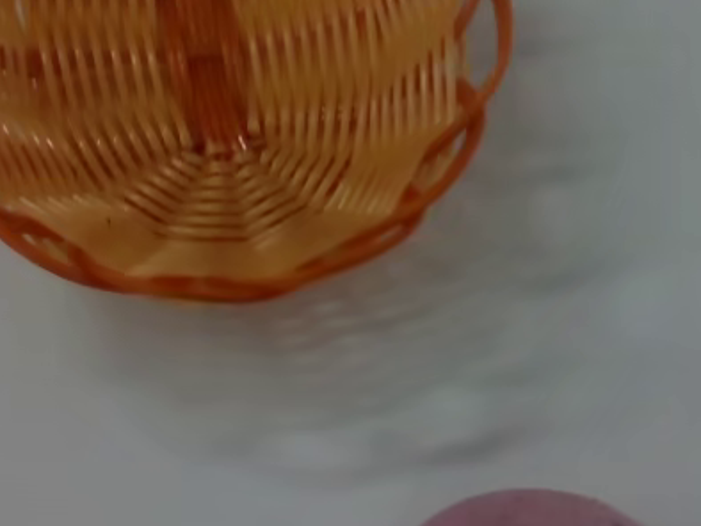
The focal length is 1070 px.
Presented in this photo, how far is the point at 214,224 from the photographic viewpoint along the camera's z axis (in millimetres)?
221

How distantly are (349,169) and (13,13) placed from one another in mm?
82

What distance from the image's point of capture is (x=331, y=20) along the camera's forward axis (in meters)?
0.243

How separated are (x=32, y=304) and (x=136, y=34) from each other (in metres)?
0.065

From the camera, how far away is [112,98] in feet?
0.769

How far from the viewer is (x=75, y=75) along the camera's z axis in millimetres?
233

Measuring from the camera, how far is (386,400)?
8.71 inches

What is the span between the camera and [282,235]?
215 millimetres

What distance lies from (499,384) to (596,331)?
0.024 metres

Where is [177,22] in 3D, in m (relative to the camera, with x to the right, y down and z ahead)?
(-0.040, -0.056, 0.247)

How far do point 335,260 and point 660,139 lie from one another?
0.318ft

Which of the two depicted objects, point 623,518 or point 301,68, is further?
point 301,68

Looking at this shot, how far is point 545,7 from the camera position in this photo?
0.261 meters

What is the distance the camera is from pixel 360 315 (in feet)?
0.747

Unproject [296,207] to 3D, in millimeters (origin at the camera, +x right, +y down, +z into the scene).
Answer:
(-11, -12, 223)

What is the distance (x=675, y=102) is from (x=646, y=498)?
0.092 m

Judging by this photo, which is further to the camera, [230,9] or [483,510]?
[230,9]

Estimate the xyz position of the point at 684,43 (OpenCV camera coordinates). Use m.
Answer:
(0.079, -0.052, 0.259)

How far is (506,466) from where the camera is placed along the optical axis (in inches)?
8.56

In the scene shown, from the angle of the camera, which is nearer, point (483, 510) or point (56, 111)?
point (483, 510)
